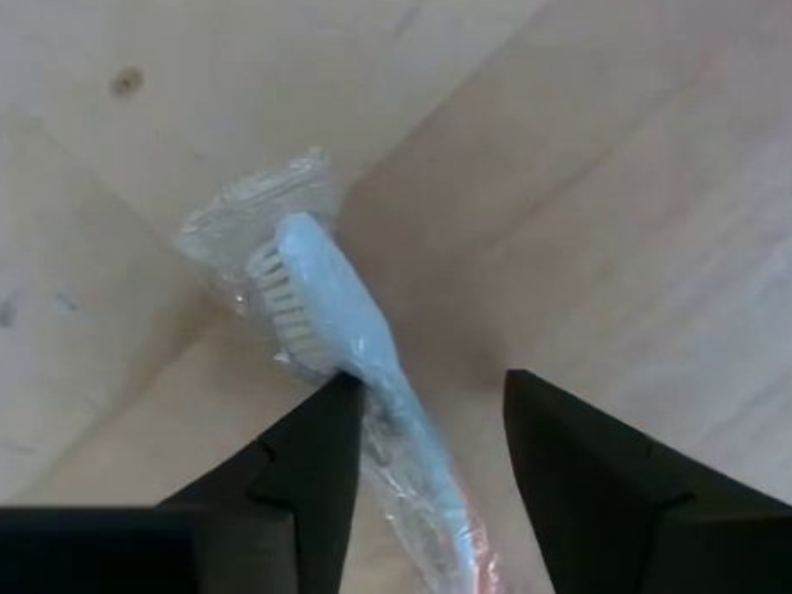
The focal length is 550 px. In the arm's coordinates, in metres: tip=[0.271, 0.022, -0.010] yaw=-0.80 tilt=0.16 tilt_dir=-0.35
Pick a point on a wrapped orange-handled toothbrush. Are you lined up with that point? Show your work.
Wrapped orange-handled toothbrush: pixel (337, 313)
Going straight down, the gripper lands at: (427, 388)
Error right in the image ≈ -0.017 m
Error up in the image ≈ 0.018 m
Image right, in the arm's axes = (cos(yaw), sin(yaw)) = (cos(-0.80), sin(-0.80)) = (0.697, -0.717)
Image up, in the arm's axes = (-sin(yaw), cos(yaw)) = (0.717, 0.697)
Move = error right × image right + error up × image up = -0.017 × (0.697, -0.717) + 0.018 × (0.717, 0.697) = (0.001, 0.025) m
Goal = tip + move = (0.271, 0.022) + (0.001, 0.025) = (0.272, 0.047) m
Length of the move = √(0.001² + 0.025²) = 0.025 m
Lined up (within 0.02 m)? 0.025 ≥ 0.02, so no
